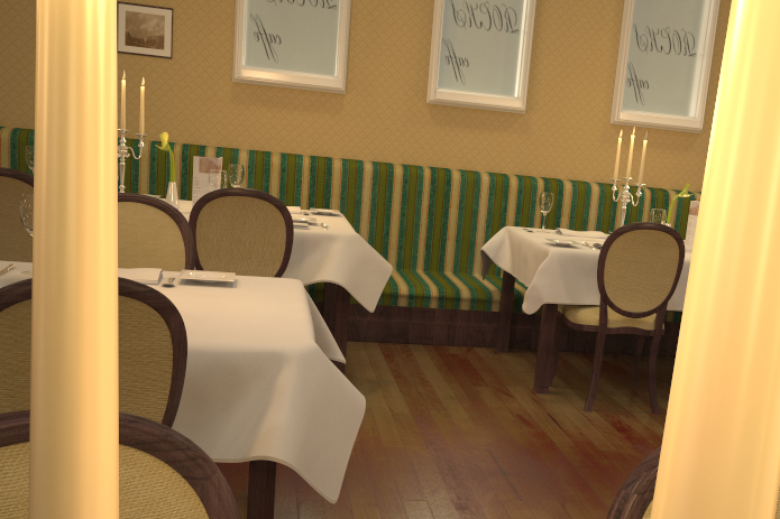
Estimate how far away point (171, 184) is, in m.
4.877
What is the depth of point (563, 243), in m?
5.133
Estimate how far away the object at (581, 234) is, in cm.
577.9
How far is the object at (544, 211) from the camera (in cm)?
575.1
